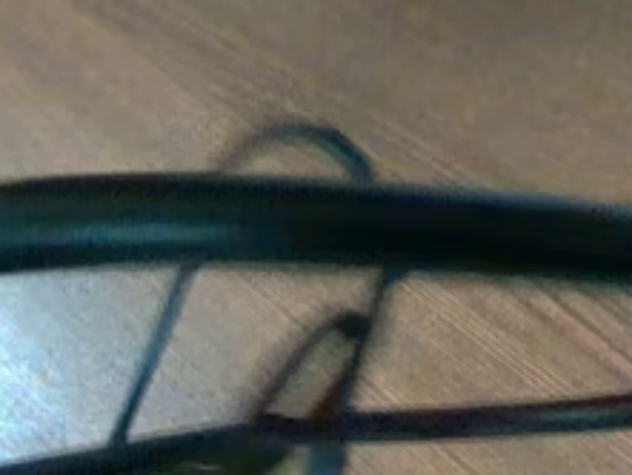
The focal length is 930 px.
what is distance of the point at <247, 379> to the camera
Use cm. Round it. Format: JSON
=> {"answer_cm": 43}
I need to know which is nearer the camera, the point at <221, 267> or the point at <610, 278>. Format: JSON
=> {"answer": "point at <610, 278>"}
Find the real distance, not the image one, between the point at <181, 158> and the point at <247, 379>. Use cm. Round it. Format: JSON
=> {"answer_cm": 12}
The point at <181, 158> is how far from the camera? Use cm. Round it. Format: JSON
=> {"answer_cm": 48}
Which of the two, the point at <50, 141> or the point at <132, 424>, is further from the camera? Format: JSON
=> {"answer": "point at <50, 141>"}
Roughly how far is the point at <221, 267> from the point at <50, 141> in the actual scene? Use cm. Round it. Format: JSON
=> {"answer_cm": 13}
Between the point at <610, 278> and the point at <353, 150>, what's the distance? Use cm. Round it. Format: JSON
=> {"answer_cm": 14}
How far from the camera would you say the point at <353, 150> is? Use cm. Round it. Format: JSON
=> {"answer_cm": 45}
